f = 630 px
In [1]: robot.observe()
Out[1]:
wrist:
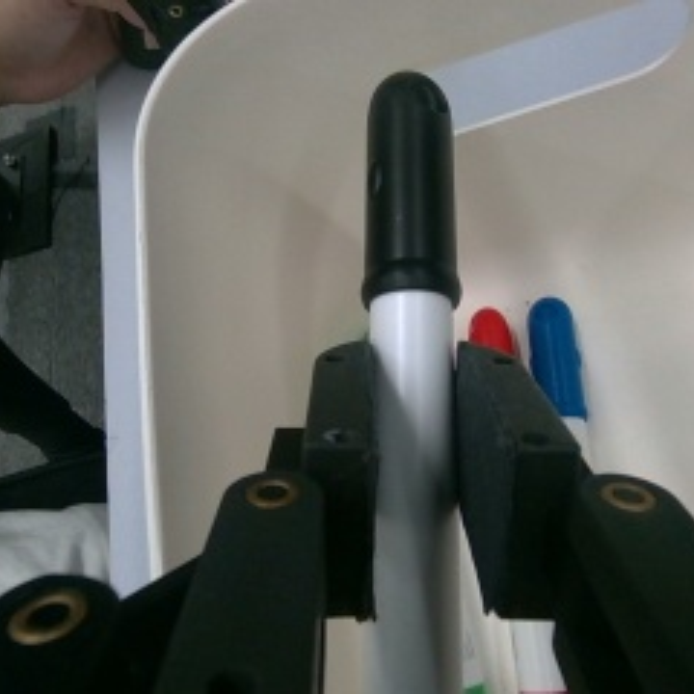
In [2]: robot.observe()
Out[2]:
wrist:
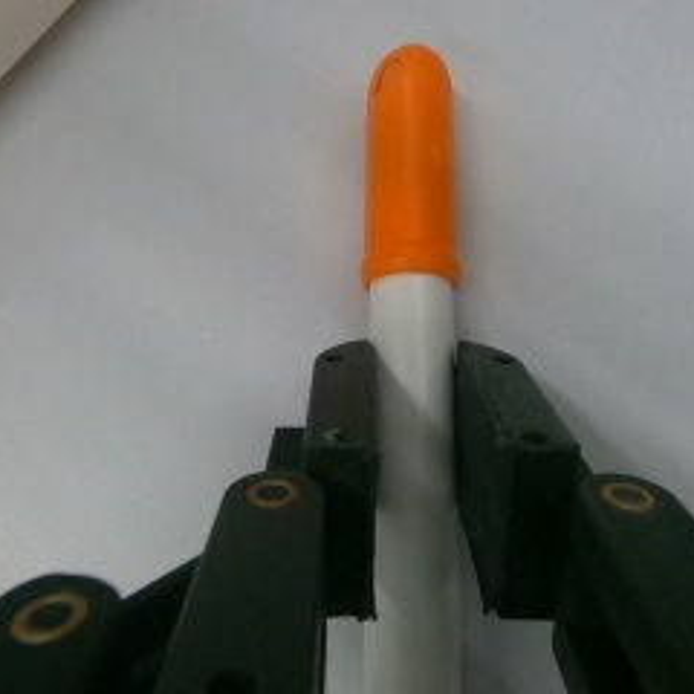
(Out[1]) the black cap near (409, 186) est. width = 1.5 centimeters.
